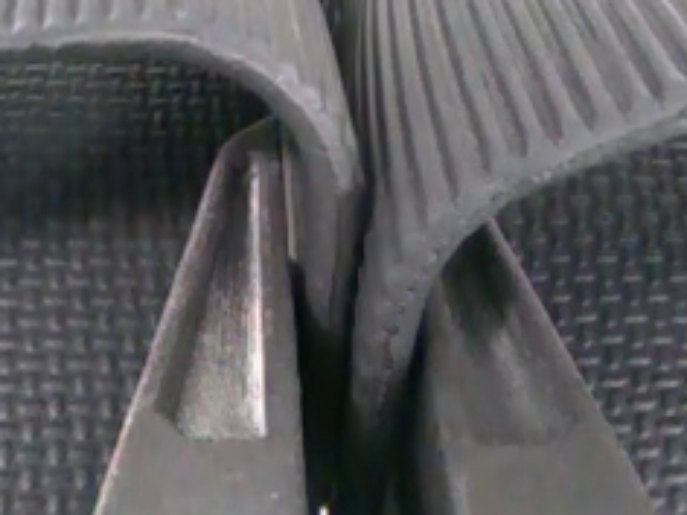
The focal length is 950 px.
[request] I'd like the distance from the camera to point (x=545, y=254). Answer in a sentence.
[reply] The range from the camera to point (x=545, y=254) is 118 millimetres.
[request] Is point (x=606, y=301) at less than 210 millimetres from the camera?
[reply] yes
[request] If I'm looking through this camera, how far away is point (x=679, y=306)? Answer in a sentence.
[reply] The z-distance from the camera to point (x=679, y=306) is 116 millimetres.
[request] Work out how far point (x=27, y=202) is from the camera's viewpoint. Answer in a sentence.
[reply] The distance from the camera to point (x=27, y=202) is 112 millimetres.
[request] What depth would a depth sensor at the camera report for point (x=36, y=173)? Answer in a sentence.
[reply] The depth of point (x=36, y=173) is 114 millimetres.
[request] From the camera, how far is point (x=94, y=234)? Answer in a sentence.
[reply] The scene depth at point (x=94, y=234) is 111 millimetres.
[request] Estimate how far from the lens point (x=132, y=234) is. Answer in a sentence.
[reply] The camera sees point (x=132, y=234) at a depth of 111 millimetres.
